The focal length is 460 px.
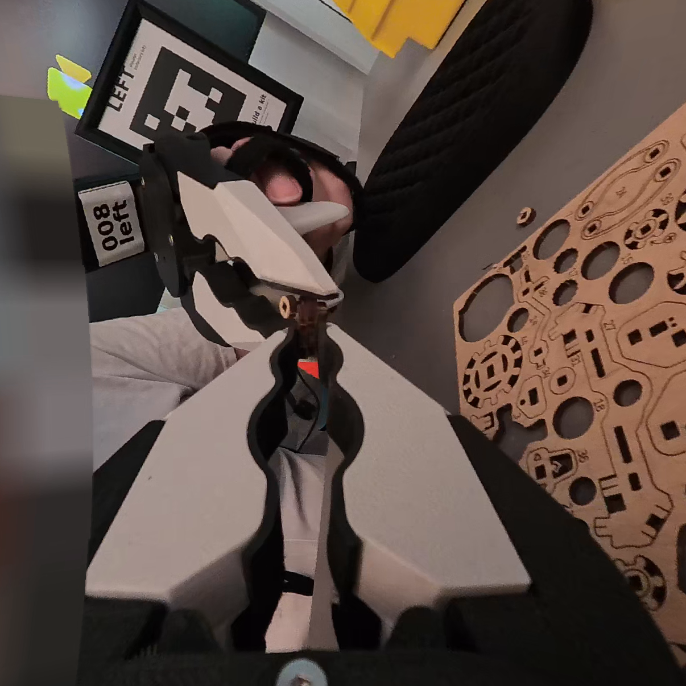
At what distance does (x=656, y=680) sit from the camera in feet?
0.18

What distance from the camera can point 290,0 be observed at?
2.40m

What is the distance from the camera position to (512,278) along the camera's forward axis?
0.19m

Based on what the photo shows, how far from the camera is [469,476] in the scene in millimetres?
83

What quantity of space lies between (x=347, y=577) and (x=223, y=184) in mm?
145

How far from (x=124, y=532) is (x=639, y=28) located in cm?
24.1

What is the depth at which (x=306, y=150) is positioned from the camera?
0.26 m

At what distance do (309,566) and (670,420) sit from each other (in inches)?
11.65

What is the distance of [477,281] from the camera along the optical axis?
0.703ft

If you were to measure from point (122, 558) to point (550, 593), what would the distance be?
6.2cm

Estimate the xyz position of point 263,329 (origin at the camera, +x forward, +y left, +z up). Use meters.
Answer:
(0.173, 0.031, 0.005)

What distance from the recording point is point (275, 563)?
0.08m

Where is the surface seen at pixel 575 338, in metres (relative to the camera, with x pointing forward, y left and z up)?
(0.152, -0.073, 0.001)

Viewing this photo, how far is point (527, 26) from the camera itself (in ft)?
0.76

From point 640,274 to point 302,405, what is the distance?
2.028 ft

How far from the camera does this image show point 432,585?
0.06 m

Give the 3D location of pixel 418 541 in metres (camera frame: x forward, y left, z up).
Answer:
(0.070, -0.011, -0.031)

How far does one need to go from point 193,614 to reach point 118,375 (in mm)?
398
